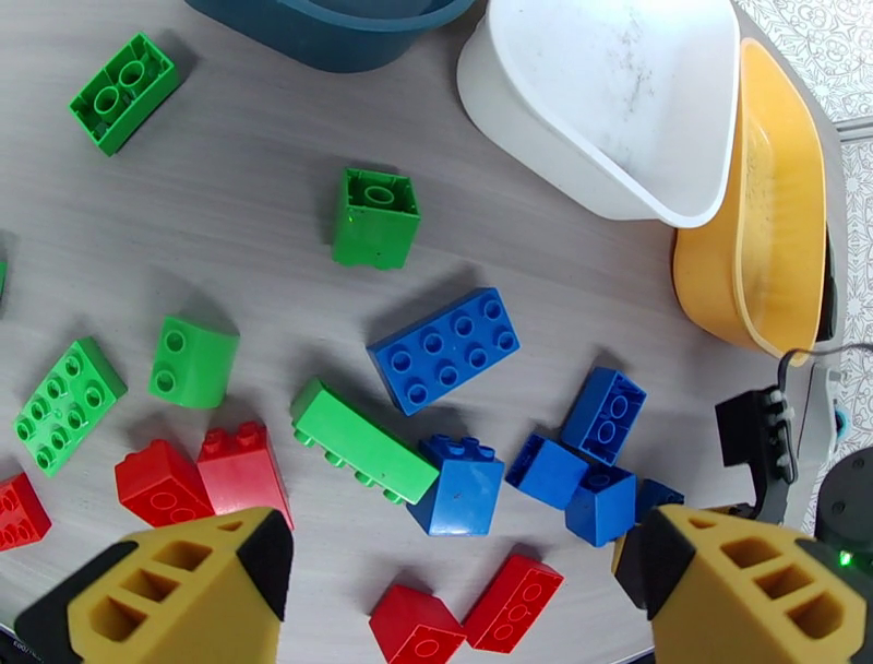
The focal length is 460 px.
- What's the camera depth reading for the long green brick at x=362, y=438?
- About 7.0 inches.
- In this image, is the big blue brick at x=443, y=350 narrower than 2 inches?
- Yes.
- In this picture, how far from the camera is the big blue brick at x=443, y=350?
- About 8.0 inches.
